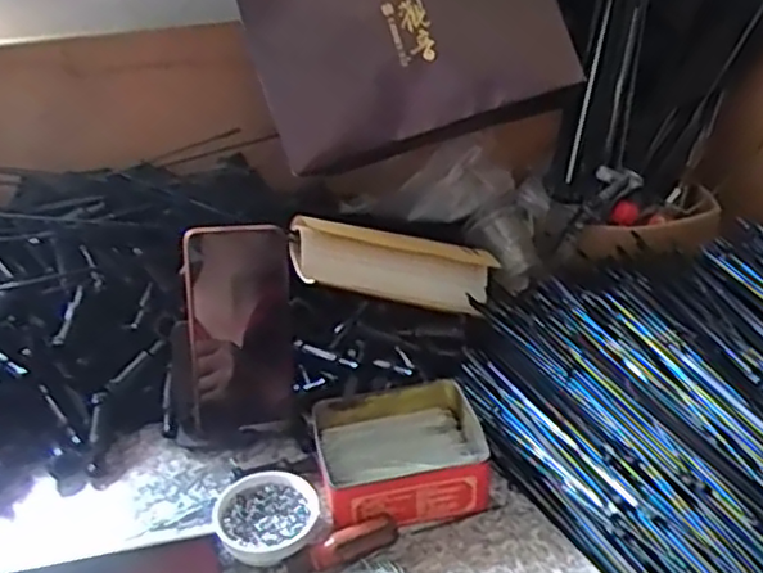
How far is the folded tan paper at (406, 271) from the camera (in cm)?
76.3
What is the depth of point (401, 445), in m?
0.594
